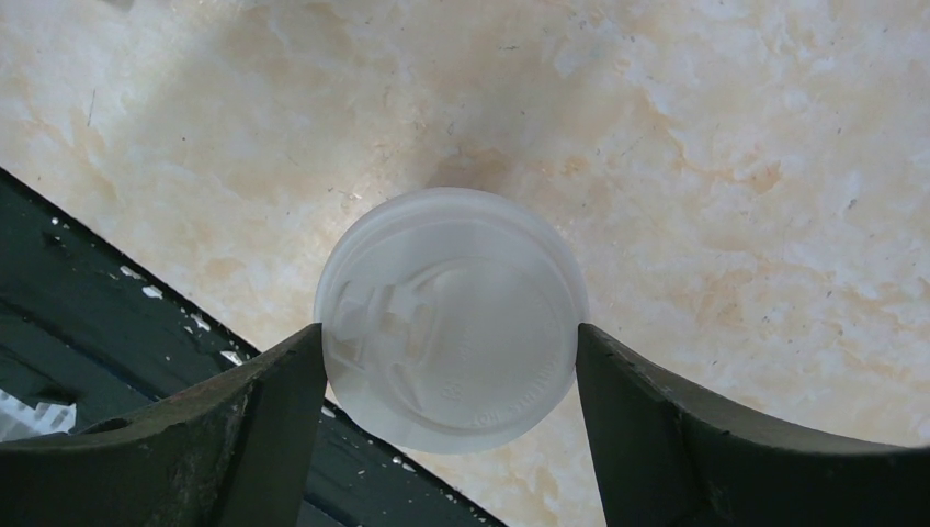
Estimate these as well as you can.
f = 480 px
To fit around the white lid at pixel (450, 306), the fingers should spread 8 centimetres.
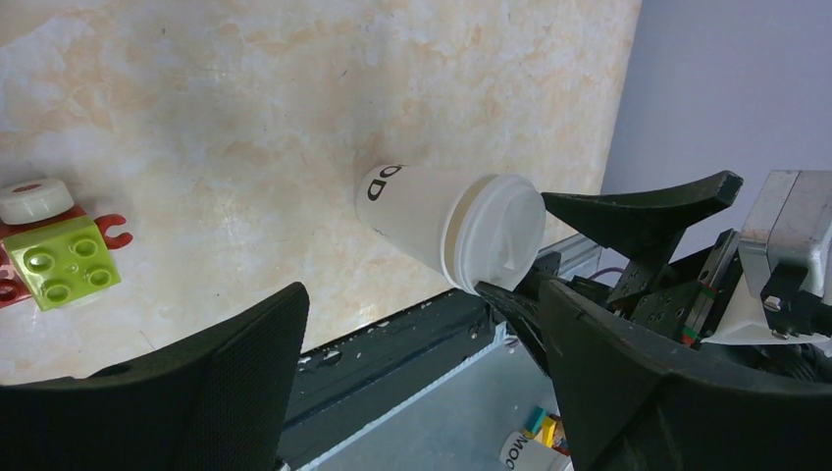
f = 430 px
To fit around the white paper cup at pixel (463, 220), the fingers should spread 8 centimetres.
